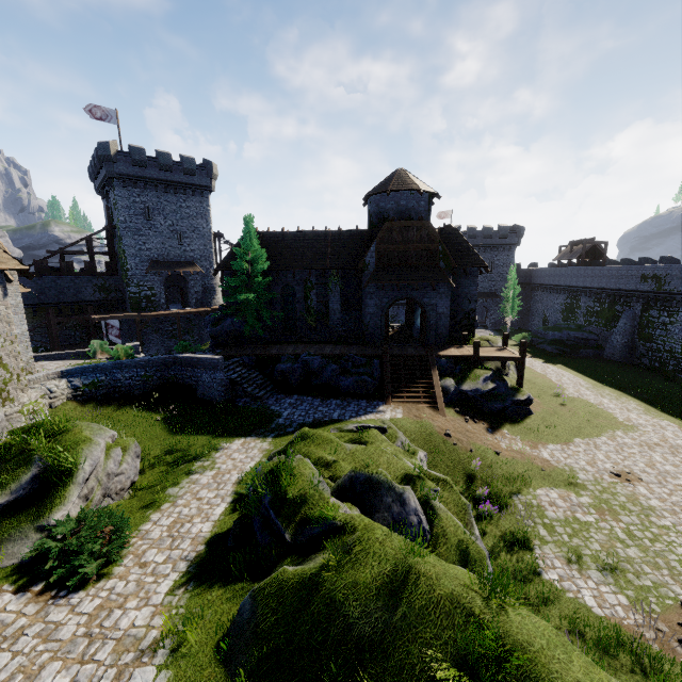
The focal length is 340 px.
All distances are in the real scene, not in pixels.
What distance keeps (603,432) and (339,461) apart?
17774mm

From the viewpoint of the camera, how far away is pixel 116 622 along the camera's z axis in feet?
22.5

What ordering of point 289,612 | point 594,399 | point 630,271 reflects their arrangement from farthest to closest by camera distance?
point 630,271 → point 594,399 → point 289,612

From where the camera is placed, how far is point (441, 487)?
12500 mm

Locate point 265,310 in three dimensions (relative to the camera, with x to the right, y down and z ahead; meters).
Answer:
(-5.74, -2.32, 26.05)

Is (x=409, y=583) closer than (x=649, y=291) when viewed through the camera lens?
Yes

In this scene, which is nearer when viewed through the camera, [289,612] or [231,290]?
[289,612]

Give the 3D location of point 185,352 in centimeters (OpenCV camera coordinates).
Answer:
(-1250, 90, 2748)

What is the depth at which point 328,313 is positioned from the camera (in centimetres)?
2877

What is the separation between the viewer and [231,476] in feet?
40.9

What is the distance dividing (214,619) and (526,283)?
65678mm

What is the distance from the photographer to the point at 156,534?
9445 millimetres

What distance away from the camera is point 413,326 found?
115 feet

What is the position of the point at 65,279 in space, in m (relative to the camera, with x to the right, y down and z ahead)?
(-28.35, -6.31, 35.09)

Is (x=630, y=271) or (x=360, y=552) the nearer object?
(x=360, y=552)

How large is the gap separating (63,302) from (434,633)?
4309cm

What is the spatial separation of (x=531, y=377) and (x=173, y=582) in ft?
102

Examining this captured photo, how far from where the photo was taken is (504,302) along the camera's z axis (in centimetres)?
5106

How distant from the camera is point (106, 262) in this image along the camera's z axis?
38094mm

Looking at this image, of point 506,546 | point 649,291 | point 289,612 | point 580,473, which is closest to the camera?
point 289,612

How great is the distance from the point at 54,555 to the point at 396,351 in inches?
787

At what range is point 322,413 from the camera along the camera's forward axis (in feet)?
61.2

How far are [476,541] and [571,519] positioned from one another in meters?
5.60
